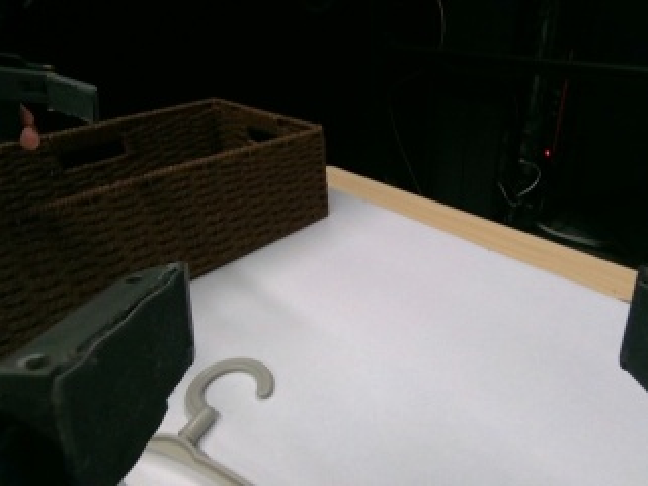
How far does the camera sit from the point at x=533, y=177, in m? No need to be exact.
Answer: Maybe 1.62m.
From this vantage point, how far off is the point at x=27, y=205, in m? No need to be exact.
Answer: Its depth is about 0.60m.
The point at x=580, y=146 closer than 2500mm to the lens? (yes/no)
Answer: yes
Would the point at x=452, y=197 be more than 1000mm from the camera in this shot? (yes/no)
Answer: yes
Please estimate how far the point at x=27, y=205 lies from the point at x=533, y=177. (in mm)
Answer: It comes to 1579mm.
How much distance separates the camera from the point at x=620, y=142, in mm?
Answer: Approximately 1363mm.
